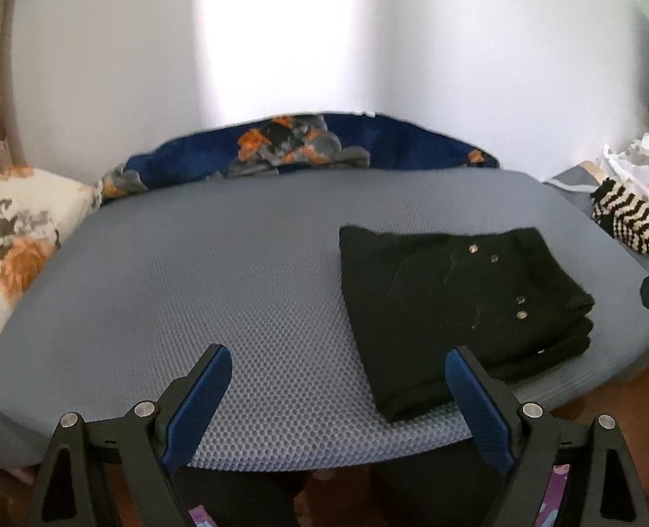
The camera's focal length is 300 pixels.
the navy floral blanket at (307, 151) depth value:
60 cm
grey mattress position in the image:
(201, 277)
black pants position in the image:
(452, 306)
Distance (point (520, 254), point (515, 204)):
29 cm
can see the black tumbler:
no
